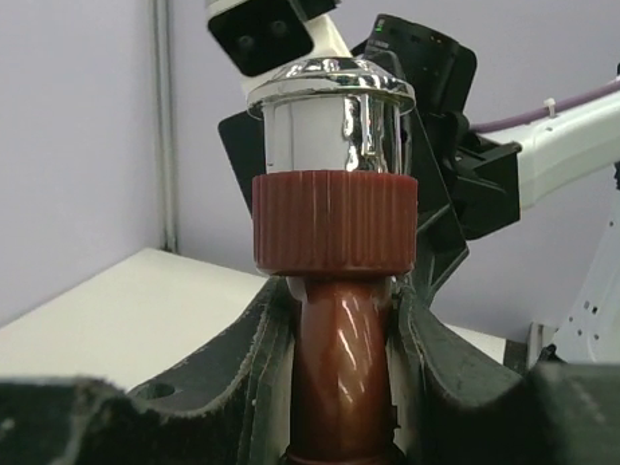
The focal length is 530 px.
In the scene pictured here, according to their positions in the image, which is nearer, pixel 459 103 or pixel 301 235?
pixel 301 235

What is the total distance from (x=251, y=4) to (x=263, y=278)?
757 millimetres

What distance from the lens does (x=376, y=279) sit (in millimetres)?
106

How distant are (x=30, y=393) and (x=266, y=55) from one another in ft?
0.806

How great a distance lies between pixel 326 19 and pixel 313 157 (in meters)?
0.180

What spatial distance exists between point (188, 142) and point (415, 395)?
3.242 ft

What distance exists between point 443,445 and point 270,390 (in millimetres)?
36

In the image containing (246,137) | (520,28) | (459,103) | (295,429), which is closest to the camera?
(295,429)

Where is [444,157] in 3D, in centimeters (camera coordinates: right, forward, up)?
(8.5, 32.6, 4.7)

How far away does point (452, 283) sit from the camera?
89.4 cm

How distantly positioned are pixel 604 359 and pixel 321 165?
0.513 metres

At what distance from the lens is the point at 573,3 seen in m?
0.675

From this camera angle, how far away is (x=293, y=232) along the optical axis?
102mm

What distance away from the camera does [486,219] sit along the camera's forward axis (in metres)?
0.342

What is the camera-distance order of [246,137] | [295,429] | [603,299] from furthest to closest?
[603,299] > [246,137] > [295,429]

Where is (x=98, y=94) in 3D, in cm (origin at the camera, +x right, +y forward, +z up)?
(-33.7, 86.7, 22.1)

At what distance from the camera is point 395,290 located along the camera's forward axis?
0.411 feet

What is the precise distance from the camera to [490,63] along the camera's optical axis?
0.745m

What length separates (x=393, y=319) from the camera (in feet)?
0.373

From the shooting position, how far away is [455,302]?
2.949 ft

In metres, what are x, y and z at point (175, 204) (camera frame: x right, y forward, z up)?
(-0.268, 1.081, 0.057)

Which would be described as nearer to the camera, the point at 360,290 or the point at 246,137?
the point at 360,290
